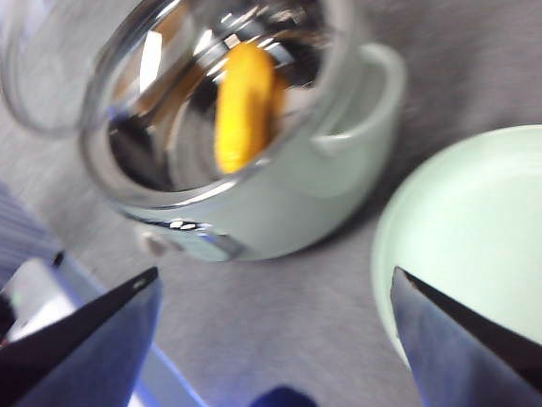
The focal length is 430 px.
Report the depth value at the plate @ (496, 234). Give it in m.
0.299 meters
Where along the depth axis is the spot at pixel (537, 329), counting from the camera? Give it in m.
0.266 meters
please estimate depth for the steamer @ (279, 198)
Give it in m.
0.274 meters
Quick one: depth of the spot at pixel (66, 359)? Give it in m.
0.080 meters
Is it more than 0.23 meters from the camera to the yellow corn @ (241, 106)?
Yes
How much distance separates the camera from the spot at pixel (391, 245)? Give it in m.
0.319 meters
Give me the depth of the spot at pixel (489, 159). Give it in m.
0.310 meters
